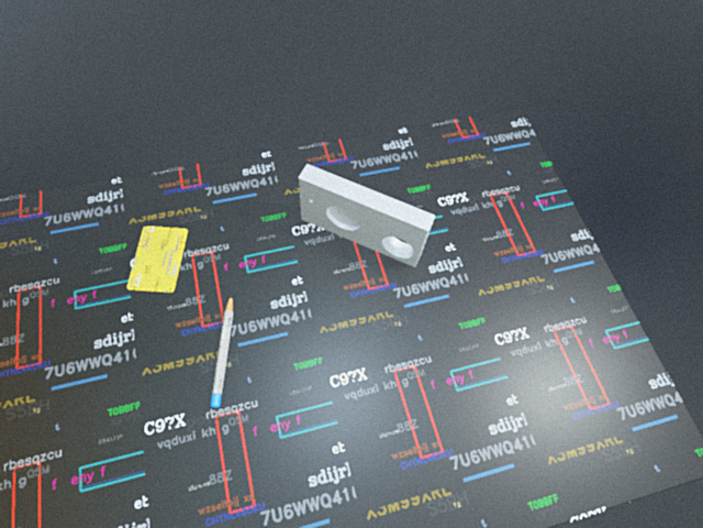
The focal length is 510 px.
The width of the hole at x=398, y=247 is 4.0 cm.
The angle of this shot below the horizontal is 62 degrees.
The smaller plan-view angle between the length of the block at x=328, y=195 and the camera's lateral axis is 24 degrees.
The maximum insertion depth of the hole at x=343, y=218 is 0.6 cm.
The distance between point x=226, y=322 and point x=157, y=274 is 10.9 cm.
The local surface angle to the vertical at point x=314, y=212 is 0 degrees.
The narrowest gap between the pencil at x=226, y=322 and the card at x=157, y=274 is 6.7 cm.
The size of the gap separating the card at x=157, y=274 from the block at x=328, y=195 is 14.2 cm.
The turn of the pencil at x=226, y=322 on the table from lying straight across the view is 88 degrees.
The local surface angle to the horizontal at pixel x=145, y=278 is 0 degrees.
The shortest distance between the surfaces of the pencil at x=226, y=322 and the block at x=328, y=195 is 13.2 cm.
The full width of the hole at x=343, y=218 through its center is 4.4 cm.
